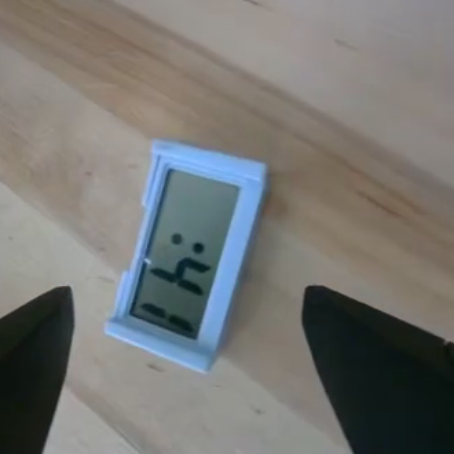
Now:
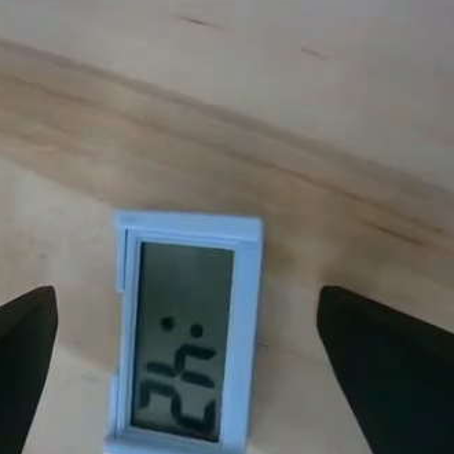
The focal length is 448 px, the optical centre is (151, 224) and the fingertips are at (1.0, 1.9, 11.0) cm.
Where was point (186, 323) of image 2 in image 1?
[191, 240]
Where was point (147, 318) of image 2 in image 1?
[161, 231]
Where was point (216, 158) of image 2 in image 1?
[243, 115]
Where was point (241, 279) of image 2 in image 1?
[241, 211]
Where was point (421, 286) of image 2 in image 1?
[387, 249]
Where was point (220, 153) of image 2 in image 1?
[247, 111]
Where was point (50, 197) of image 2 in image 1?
[103, 125]
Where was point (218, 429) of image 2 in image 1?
[197, 329]
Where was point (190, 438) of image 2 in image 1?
[174, 332]
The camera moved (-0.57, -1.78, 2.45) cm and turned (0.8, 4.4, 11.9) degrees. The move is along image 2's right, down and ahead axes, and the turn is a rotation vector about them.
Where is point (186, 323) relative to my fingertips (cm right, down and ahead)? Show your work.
Same point in image 1: (191, 240)
Lens distortion: small
Corrected for the turn = (191, 240) rotated by (-0.8, -4.4, -11.9) degrees = (160, 241)
Shift in y = 241 - 323 = -82 px
Pixels from centre = 241 - 224 = 17 px
Depth = (focal length · move down - pixels from centre · move ahead) / shift = (448 · (-1.78) - 17 · 2.45) / (-82) = (-797.44 - 41.65) / (-82) = -839.09 / (-82) = 10.2 cm
Right of the camera = (x - centre x) · depth / focal length = (186 - 151) · 10.2 / 448 = 0.8 cm
Down from the camera = (y - centre y) · depth / focal length = (323 - 224) · 10.2 / 448 = 2.3 cm
Offset = (right, down, depth) - fingertips = (0.8, 2.3, 10.2) - (1.0, 1.9, 11.0) = (-0.2, 0.4, -0.8) cm
Between the fingers? yes
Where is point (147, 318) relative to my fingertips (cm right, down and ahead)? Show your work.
Same point in image 1: (161, 231)
Lens distortion: small
Corrected for the turn = (161, 231) rotated by (-0.8, -4.4, -11.9) degrees = (129, 239)
Shift in y = 239 - 318 = -79 px
Pixels from centre = 239 - 224 = 15 px
Depth = (focal length · move down - pixels from centre · move ahead) / shift = (448 · (-1.78) - 15 · 2.45) / (-79) = (-797.44 - 36.75) / (-79) = -834.19 / (-79) = 10.6 cm
Right of the camera = (x - centre x) · depth / focal length = (147 - 151) · 10.6 / 448 = -0.1 cm
Down from the camera = (y - centre y) · depth / focal length = (318 - 224) · 10.6 / 448 = 2.2 cm
Offset = (right, down, depth) - fingertips = (-0.1, 2.2, 10.6) - (1.0, 1.9, 11.0) = (-1.1, 0.3, -0.4) cm
Between the fingers? yes
